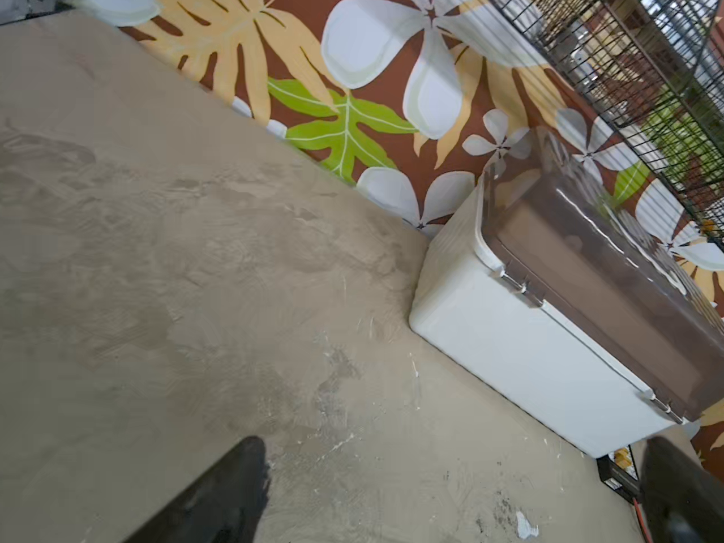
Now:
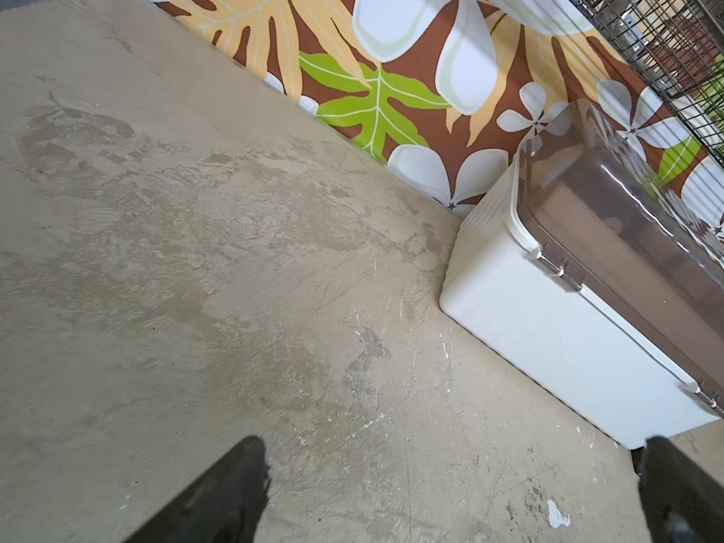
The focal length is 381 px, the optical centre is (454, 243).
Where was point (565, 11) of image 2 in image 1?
[523, 45]
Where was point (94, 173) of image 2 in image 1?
[54, 200]
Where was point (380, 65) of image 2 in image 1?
[349, 92]
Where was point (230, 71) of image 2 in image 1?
[196, 95]
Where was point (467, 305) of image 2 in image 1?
[436, 323]
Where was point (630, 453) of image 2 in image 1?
[595, 461]
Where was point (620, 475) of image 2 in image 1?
[586, 484]
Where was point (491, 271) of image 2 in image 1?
[457, 290]
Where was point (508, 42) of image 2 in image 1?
[471, 72]
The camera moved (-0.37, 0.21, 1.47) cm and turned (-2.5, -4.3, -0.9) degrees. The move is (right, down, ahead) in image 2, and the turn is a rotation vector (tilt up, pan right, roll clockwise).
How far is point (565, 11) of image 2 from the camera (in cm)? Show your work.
Same point in image 1: (523, 45)
Lens distortion: small, but non-square pixels can throw off triangulation
Depth by eye ≈ 42.6 cm
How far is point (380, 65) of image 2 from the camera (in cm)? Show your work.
Same point in image 1: (349, 92)
Lens distortion: small, but non-square pixels can throw off triangulation
Depth by eye ≈ 46.9 cm
